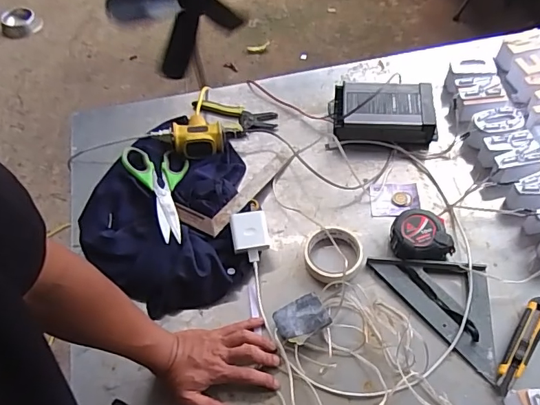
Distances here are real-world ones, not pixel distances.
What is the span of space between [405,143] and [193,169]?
0.384 meters

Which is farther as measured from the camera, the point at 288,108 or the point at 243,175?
the point at 288,108

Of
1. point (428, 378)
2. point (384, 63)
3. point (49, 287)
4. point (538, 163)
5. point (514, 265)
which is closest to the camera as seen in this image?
point (49, 287)

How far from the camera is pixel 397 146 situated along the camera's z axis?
830mm

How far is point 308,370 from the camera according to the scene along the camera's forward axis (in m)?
0.597

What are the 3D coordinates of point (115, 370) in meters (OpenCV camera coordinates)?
(-0.214, 0.234, 0.622)

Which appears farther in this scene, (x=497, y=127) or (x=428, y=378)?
(x=497, y=127)

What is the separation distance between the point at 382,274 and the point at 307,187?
22.8cm

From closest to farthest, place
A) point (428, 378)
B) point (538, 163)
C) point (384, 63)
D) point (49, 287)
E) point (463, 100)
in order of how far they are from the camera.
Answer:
point (49, 287) → point (428, 378) → point (538, 163) → point (463, 100) → point (384, 63)

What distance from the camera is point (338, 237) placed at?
2.366ft

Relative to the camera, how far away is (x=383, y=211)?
2.485ft

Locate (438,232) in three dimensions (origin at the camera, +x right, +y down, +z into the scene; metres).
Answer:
(0.256, 0.045, 0.673)

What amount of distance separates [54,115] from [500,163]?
6.319 ft

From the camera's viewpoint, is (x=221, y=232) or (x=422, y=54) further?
(x=422, y=54)

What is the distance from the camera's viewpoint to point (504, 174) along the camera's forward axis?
0.726 m

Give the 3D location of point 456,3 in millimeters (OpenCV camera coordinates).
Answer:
(990, -1046, 2471)

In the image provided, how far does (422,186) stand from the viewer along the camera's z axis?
780 mm

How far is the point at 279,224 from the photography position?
75.5 centimetres

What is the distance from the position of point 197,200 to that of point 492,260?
0.482m

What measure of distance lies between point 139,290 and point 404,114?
537 millimetres

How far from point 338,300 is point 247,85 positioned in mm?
500

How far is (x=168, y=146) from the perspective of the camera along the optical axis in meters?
0.812

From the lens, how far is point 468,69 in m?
0.898
